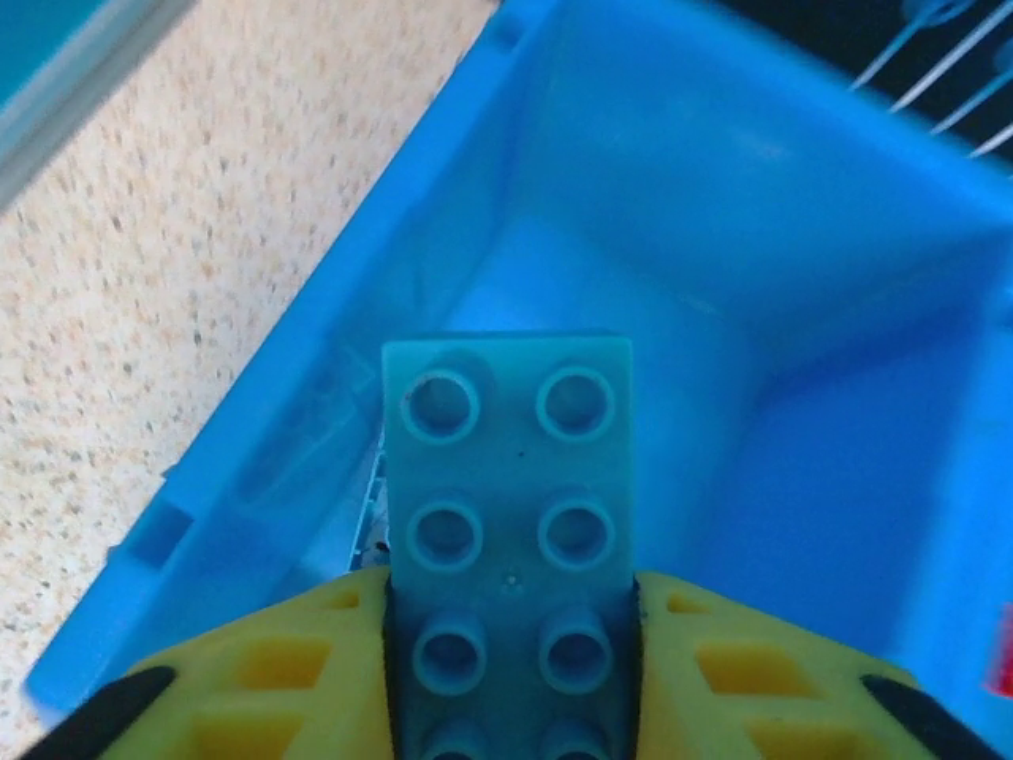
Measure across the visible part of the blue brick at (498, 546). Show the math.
Actual size ≈ 3.1 cm
Endpoints: (388, 547), (631, 546)
Size in pixels = sqrt((631 - 388)^2 + (547 - 546)^2) = 243 px
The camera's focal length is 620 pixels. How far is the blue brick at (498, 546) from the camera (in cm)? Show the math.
Depth = focal length * actual size / size in pixels = 620 * 3.1 / 243 = 7.9 cm
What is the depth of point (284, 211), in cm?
25.0
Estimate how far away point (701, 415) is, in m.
0.244
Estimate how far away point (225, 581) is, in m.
0.147
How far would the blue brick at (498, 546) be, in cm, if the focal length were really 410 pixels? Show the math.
Depth = focal length * actual size / size in pixels = 410 * 3.1 / 243 = 5.2 cm
